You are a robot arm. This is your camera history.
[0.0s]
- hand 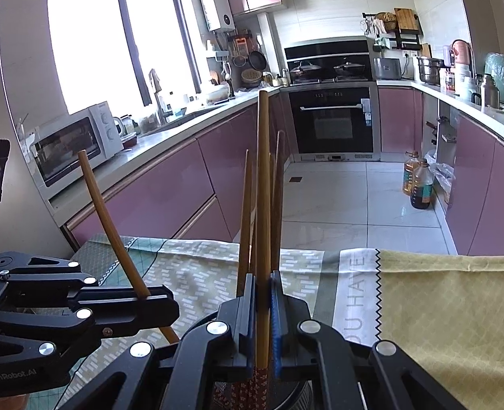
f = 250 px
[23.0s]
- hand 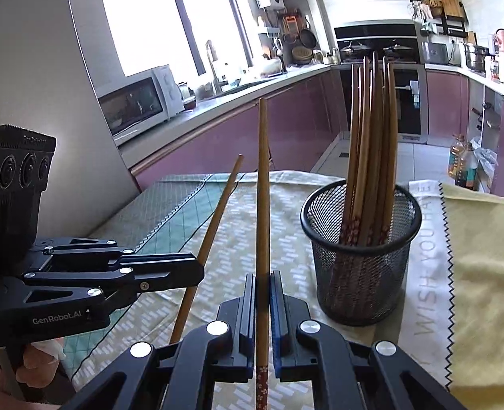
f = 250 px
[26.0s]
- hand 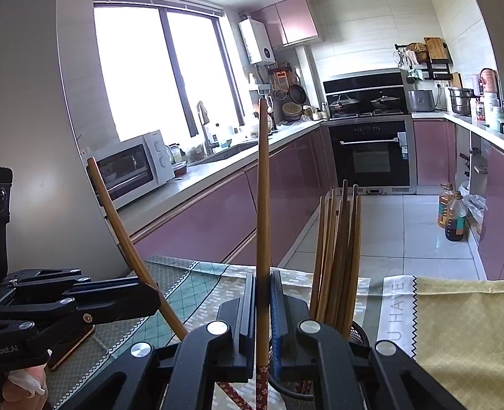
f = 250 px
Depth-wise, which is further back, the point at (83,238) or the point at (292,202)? The point at (292,202) is farther.
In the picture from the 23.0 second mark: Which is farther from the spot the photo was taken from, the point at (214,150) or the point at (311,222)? Probably the point at (214,150).
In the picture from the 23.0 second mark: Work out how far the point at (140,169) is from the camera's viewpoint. It's 67.1 cm away.
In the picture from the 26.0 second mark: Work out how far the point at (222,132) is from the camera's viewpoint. Estimated at 179.3 cm.
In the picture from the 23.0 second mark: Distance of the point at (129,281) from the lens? I'd estimate 11.3 cm.
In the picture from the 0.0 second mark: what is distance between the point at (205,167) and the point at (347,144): Close to 151.9 cm.
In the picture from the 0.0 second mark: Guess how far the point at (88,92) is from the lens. The depth is 112.6 cm.
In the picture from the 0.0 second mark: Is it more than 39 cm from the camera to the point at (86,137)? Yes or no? yes
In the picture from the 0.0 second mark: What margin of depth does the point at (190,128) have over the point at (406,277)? The point at (190,128) sits 81.3 cm further back.
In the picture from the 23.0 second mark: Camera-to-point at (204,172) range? Approximately 89.0 cm.
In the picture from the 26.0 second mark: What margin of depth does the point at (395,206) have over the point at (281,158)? It's 34.2 cm deeper.
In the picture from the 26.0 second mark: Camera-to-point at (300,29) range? Its depth is about 206.4 cm.
